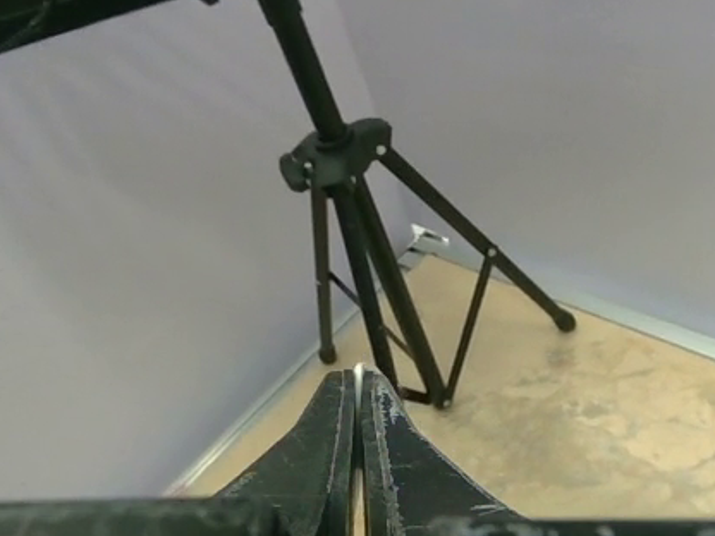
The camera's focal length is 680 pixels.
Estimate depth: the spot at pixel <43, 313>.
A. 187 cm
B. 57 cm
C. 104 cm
B.
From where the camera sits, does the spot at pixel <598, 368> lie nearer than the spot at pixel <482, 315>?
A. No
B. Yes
B.
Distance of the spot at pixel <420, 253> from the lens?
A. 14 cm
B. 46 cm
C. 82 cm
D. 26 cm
C.
